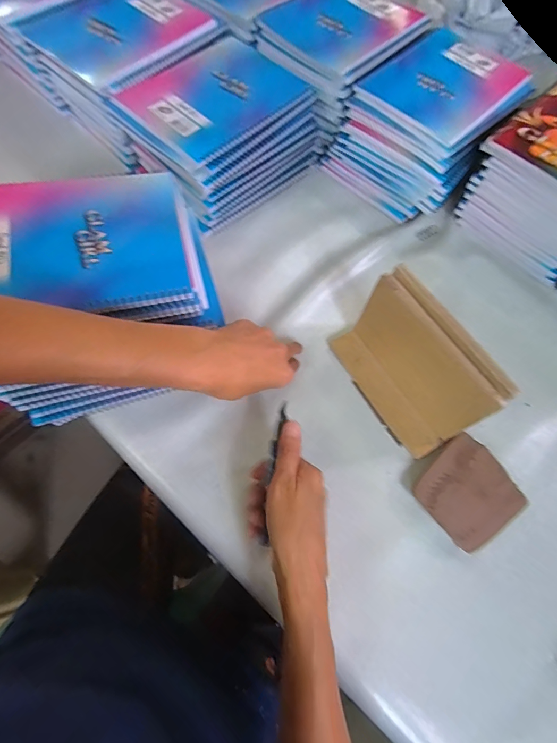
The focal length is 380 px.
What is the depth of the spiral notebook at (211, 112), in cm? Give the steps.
Endpoints: (111, 109), (311, 89)
True span ≈ 24.6 cm
Span in pixels = √((311 − 111)² + (109 − 89)²) = 201 px
Distance = focal length × true span / span in pixels = 380 × 24.6 / 201 = 46.5 cm
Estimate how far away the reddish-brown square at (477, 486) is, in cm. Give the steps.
Endpoints: (432, 456), (499, 533)
True span ≈ 10.2 cm
Span in pixels = √((499 − 432)² + (533 − 456)²) = 102 px
Distance = focal length × true span / span in pixels = 380 × 10.2 / 102 = 38.0 cm
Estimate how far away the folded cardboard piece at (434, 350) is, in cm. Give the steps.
Endpoints: (380, 277), (500, 410)
True span ≈ 17.8 cm
Span in pixels = √((500 − 380)² + (410 − 277)²) = 179 px
Distance = focal length × true span / span in pixels = 380 × 17.8 / 179 = 37.8 cm
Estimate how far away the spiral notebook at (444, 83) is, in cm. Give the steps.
Endpoints: (355, 96), (531, 86)
True span ≈ 22.9 cm
Span in pixels = √((531 − 355)² + (96 − 86)²) = 176 px
Distance = focal length × true span / span in pixels = 380 × 22.9 / 176 = 49.4 cm
